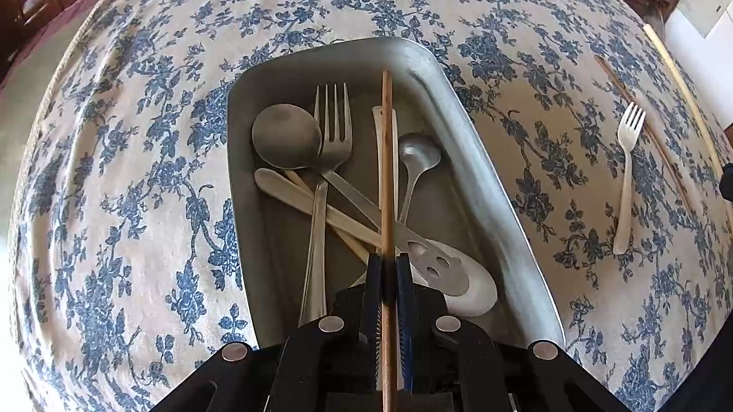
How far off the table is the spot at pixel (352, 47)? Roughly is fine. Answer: 50 millimeters
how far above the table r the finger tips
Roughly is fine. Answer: 43 millimeters
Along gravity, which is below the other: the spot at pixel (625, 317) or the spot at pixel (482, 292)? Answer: the spot at pixel (625, 317)
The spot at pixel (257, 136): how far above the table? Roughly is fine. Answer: 18 millimeters
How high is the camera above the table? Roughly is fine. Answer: 176 millimeters
